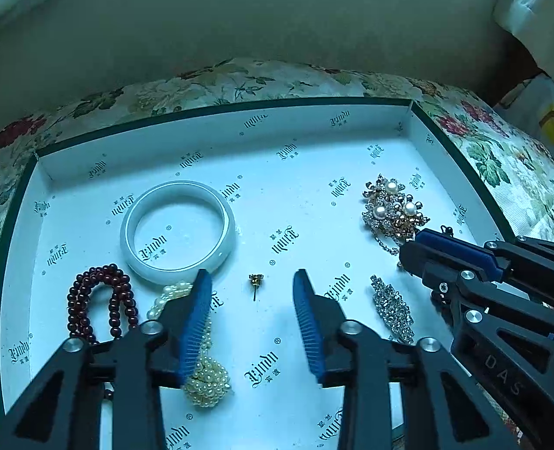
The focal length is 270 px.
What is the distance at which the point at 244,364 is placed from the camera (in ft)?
0.390

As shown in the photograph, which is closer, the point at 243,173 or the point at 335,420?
the point at 335,420

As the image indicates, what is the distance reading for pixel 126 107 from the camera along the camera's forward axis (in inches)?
9.87

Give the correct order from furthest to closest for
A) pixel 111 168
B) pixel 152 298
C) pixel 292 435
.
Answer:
pixel 111 168, pixel 152 298, pixel 292 435

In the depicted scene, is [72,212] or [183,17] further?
[183,17]

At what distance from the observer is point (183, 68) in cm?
33.7

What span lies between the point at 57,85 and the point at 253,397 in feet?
1.491

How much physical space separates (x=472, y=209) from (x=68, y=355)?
9.96 inches

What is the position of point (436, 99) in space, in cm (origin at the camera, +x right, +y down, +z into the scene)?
(26.3, -19.5, 34.2)

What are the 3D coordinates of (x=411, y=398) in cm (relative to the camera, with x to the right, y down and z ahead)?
(4.0, 5.1, 5.9)

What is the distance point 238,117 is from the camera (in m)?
0.181

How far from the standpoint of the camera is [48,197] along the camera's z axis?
0.154m

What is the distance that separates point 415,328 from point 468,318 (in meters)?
0.067

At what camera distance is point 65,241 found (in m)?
0.139

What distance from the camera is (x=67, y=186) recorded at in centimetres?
16.2

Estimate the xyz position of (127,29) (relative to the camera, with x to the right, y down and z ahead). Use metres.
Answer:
(-0.200, -0.268, 0.251)

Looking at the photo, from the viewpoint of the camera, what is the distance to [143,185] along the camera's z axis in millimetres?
171

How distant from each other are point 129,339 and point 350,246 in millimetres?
131

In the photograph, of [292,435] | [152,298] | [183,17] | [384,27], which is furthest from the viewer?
[384,27]

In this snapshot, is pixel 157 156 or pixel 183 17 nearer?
pixel 157 156

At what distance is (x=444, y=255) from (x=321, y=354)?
8.9cm

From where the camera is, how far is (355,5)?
309 millimetres

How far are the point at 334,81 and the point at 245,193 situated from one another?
8.56 inches
